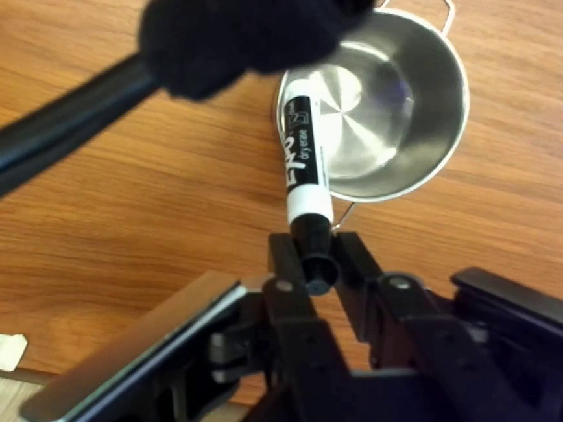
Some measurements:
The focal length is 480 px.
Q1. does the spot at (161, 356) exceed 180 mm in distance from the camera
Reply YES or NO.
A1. NO

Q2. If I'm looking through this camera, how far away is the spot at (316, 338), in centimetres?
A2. 10.0 cm.

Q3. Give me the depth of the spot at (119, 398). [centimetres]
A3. Close to 8.5 cm.

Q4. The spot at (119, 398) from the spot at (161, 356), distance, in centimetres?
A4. Approximately 1.3 cm.

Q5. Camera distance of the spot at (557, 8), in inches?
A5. 13.1 in from the camera.

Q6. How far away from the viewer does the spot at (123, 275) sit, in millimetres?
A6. Approximately 305 mm.

